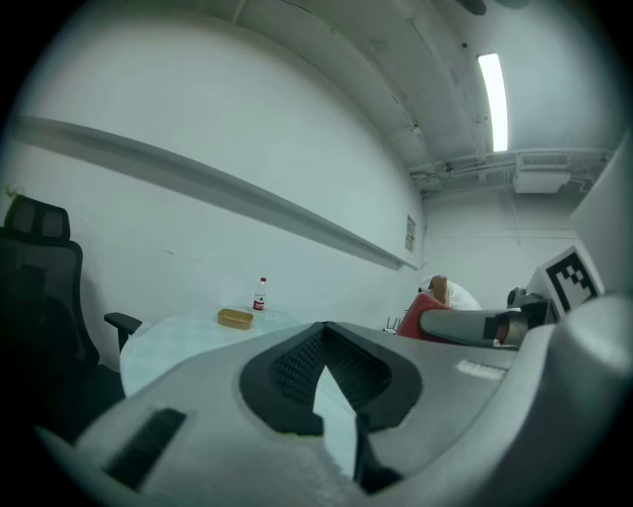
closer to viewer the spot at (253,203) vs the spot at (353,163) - The spot at (253,203)
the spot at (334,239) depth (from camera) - 1.43 metres
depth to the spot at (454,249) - 2.18 metres
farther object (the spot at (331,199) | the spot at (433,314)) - The spot at (331,199)
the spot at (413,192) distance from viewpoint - 2.41 metres
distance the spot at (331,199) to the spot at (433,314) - 1.15 metres
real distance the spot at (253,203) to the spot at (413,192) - 2.77 metres
